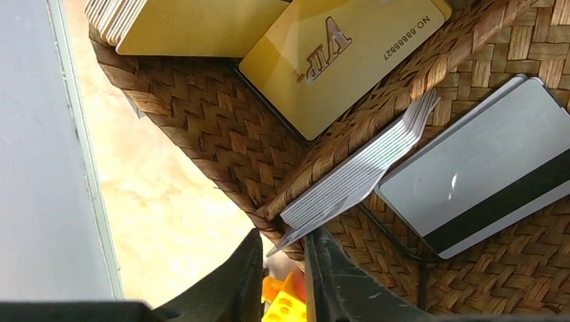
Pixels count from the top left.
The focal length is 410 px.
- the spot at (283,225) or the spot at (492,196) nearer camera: spot at (283,225)
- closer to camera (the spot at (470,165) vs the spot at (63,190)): spot at (470,165)
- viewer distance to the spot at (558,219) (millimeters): 180
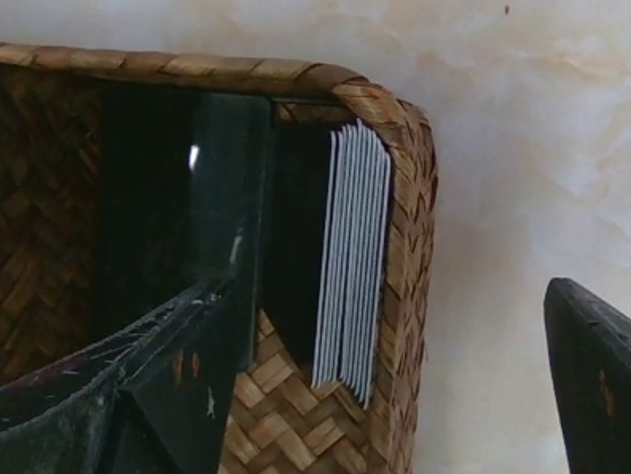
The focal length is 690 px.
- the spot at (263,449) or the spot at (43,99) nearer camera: spot at (43,99)
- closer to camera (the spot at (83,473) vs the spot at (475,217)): spot at (83,473)
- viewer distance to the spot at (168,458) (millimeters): 110
